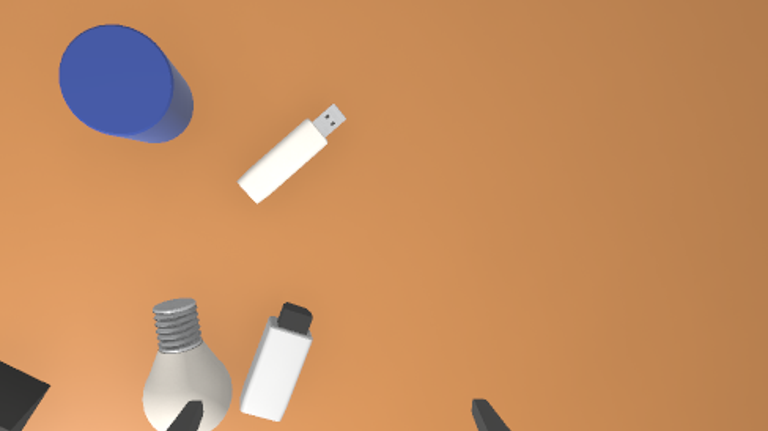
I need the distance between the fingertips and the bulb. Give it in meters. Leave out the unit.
0.078
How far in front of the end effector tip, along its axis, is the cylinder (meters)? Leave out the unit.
0.040
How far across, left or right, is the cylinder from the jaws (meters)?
left: 0.062
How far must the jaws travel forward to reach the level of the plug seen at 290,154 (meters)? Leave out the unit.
0.085
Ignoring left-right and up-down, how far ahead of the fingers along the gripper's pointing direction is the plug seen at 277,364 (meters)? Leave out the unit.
0.065
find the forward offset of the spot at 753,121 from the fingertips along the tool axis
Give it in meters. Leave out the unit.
0.140
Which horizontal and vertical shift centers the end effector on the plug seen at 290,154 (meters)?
left: 0.019; up: 0.053
